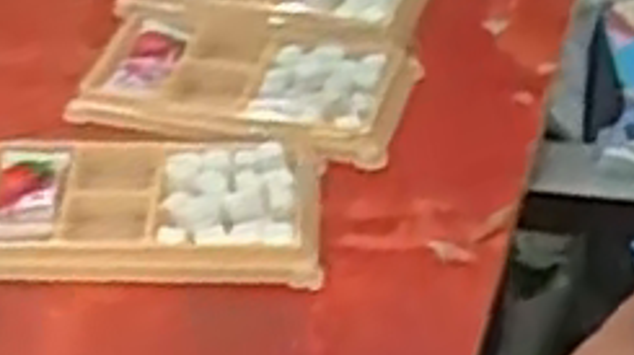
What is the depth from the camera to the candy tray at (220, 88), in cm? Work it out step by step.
Edge pixels: (96, 59), (406, 106)
Physical size across the line of sight: about 13.3 cm
Apparent size = sqrt((406 - 96)^2 + (106 - 59)^2) = 314 px
Focal length: about 1520 px
Depth = focal length * physical size / apparent size = 1520 * 13.3 / 314 = 64.4 cm
